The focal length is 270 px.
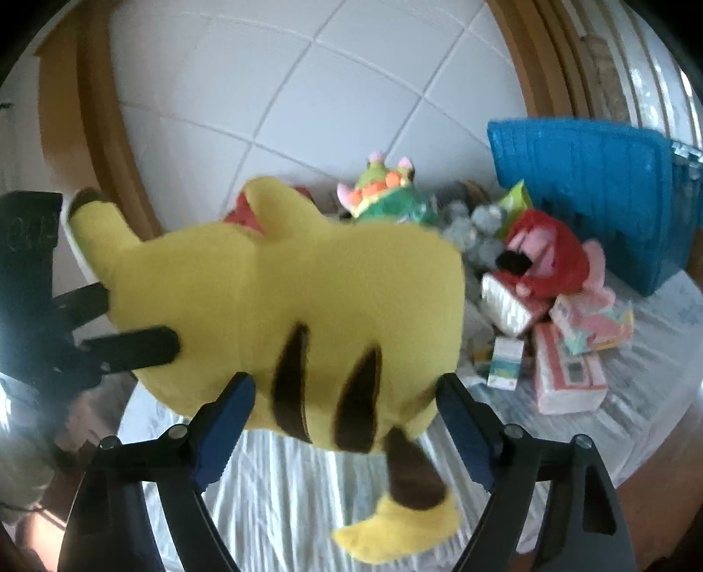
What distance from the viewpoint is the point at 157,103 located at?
60.5cm

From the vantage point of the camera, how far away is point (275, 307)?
115 millimetres

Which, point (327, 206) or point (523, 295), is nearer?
point (523, 295)

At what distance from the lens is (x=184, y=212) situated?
832mm

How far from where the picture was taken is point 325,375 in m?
0.111

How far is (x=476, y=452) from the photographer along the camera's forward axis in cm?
6.9

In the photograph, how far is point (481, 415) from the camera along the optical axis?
7.8 centimetres

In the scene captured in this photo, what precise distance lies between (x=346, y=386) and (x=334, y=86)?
3.097ft

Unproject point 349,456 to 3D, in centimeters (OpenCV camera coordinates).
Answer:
(0.3, 16.5, 25.2)

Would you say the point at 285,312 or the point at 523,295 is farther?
the point at 523,295

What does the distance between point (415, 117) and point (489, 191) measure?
1.351 ft

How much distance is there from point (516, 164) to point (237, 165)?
33.74 inches

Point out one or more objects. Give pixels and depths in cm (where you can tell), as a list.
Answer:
- yellow plush toy [308,308]: 11.3 cm
- tabletop [637,396]

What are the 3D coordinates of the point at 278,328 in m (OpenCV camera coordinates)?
(-0.029, 0.012, 0.115)

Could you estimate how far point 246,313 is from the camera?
11.6 cm

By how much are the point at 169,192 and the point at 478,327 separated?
1036 millimetres

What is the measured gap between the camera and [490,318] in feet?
1.064

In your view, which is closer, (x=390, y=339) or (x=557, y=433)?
(x=390, y=339)
